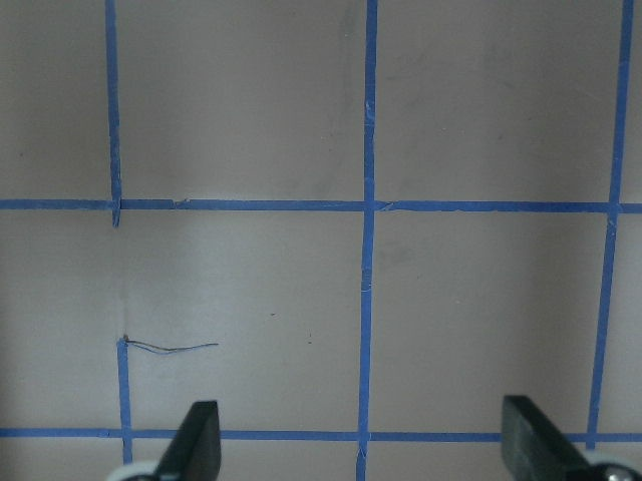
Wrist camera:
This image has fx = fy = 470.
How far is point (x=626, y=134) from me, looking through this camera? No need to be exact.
17 inches
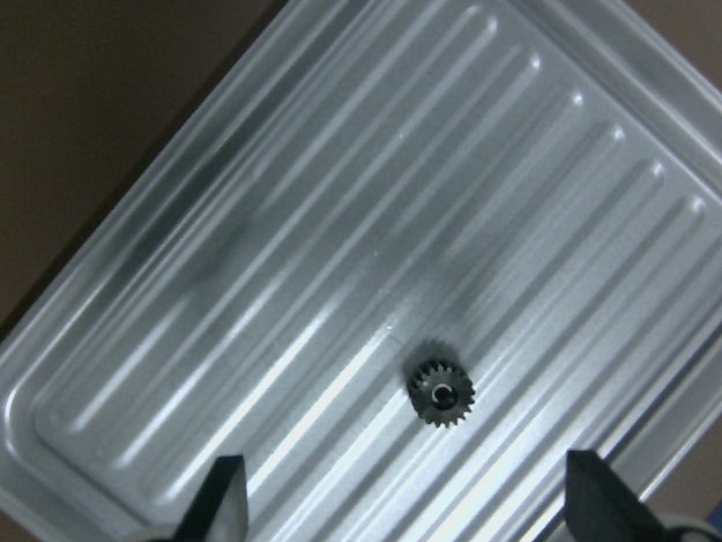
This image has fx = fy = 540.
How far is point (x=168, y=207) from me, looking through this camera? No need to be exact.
7 inches
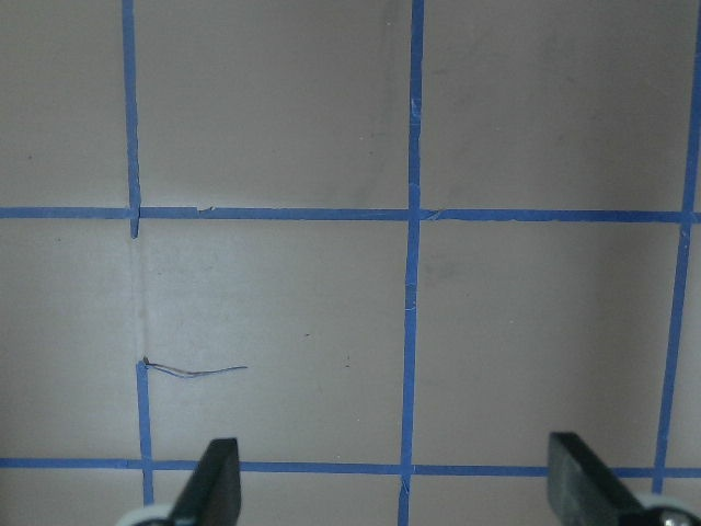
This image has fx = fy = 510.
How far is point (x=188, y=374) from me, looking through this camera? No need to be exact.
19 inches
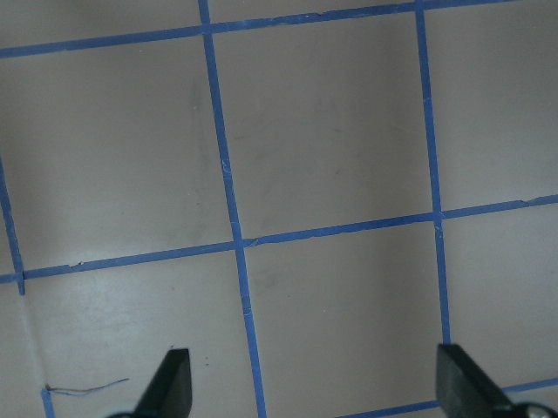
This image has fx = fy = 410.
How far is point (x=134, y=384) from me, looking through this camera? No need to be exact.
19 inches
